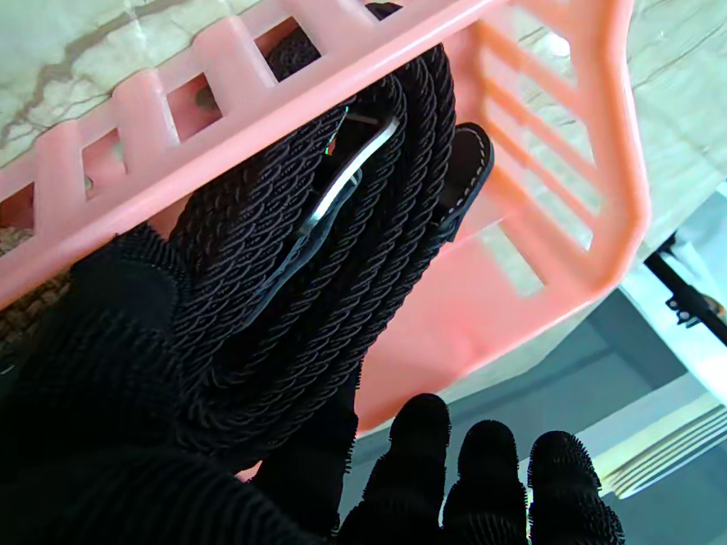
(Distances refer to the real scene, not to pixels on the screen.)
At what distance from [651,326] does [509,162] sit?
22.56 inches

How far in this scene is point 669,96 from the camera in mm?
235

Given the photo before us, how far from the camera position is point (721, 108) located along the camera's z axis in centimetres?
26.8

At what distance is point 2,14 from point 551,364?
601 millimetres

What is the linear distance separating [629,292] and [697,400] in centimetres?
16.6

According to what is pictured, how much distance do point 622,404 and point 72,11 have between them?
62.2 cm

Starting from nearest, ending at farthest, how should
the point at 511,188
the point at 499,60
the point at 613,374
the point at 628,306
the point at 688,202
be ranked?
the point at 499,60
the point at 511,188
the point at 688,202
the point at 613,374
the point at 628,306

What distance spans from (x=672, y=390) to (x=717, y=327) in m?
0.10

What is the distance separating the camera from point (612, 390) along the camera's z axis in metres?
0.55

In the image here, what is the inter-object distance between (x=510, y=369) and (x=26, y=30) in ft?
1.74

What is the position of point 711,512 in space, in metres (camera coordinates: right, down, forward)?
(0.372, 0.256, 0.453)

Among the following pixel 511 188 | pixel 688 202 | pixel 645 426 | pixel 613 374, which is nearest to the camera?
pixel 511 188

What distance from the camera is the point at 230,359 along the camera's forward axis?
0.378 ft

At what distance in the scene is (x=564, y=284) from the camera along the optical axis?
17.4cm

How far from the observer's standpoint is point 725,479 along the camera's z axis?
478 millimetres

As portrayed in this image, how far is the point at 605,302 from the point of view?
64.9 centimetres

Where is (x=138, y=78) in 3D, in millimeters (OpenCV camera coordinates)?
(-58, -50, 119)

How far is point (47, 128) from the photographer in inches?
4.78

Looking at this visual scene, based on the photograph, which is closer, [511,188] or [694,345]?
[511,188]

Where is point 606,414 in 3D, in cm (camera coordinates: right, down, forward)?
(29.5, 17.3, 52.9)

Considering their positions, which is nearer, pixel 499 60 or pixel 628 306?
pixel 499 60

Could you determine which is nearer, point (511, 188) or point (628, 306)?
point (511, 188)

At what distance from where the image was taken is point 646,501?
0.46m
